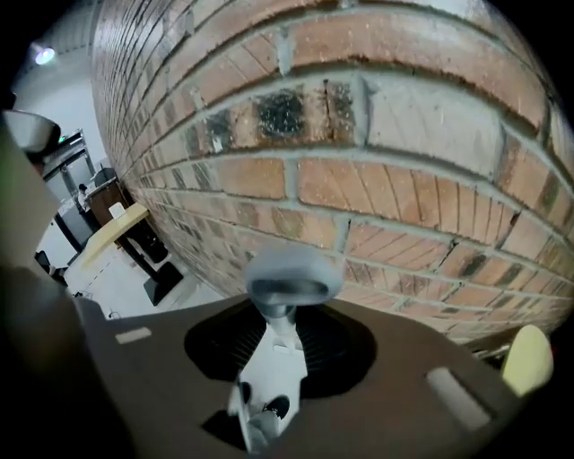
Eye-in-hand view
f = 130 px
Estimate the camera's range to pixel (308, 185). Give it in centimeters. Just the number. 12.7
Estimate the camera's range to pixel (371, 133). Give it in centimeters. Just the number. 7.7
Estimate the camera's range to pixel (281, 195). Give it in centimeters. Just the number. 14.9
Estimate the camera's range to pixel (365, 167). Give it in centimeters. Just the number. 9.4
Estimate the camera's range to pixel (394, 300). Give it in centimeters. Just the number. 16.6
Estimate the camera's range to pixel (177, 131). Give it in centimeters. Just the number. 15.6
